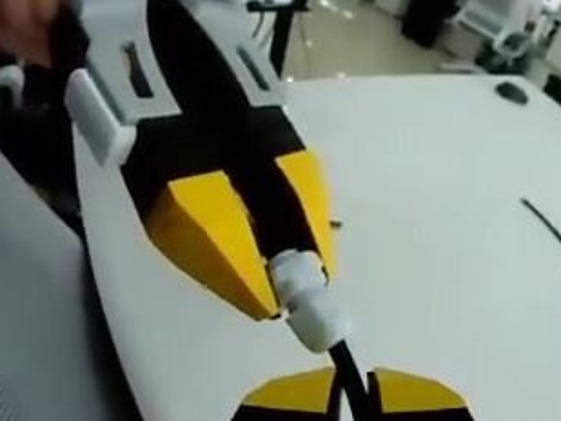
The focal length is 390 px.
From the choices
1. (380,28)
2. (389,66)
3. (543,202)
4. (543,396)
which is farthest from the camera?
(380,28)

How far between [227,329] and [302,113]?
0.364m

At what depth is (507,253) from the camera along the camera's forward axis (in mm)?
427

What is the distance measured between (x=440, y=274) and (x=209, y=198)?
346 mm

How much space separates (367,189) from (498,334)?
0.236m

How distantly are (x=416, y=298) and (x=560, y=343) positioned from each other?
0.624 feet

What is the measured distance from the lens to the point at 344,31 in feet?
10.117

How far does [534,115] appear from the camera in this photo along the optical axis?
2.582 feet

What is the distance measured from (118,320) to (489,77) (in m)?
1.034

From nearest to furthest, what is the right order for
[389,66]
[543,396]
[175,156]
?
[175,156], [543,396], [389,66]

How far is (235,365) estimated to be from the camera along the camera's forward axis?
0.292m

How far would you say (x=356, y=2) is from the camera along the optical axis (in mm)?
3900

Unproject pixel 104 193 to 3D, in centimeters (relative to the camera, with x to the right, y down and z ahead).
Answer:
(-19.6, -1.6, 39.6)

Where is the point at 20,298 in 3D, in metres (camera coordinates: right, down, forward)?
(-0.195, 0.067, 0.233)

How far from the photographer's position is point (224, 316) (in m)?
0.323

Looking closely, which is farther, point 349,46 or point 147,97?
point 349,46

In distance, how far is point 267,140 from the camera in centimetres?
13.5

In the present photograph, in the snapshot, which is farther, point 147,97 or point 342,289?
point 342,289

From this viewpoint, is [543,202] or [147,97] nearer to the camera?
[147,97]

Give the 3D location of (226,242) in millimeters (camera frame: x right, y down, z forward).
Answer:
(-16, 9, 109)

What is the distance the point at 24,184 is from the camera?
28.4 centimetres

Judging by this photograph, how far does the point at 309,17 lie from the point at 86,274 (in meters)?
3.441

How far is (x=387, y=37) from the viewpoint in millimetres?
3228
